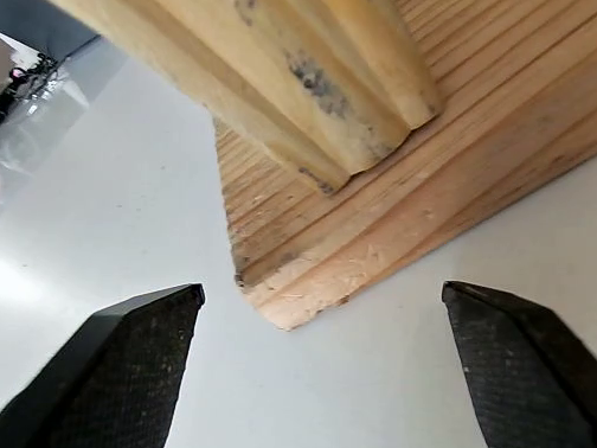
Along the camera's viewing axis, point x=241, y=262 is thirteen centimetres out.
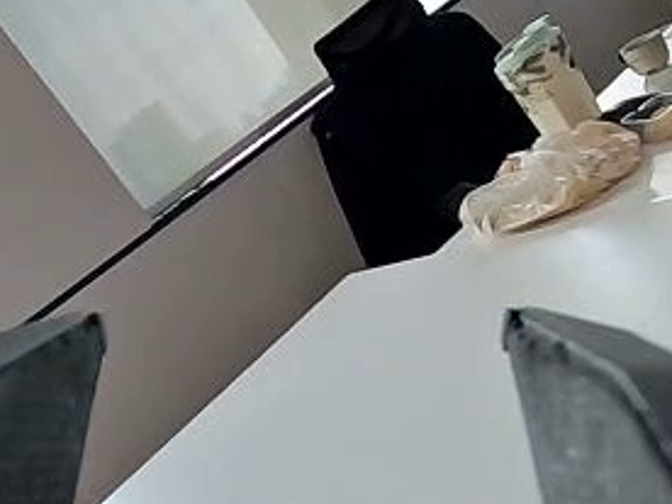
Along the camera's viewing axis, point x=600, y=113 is eighty-four centimetres out.
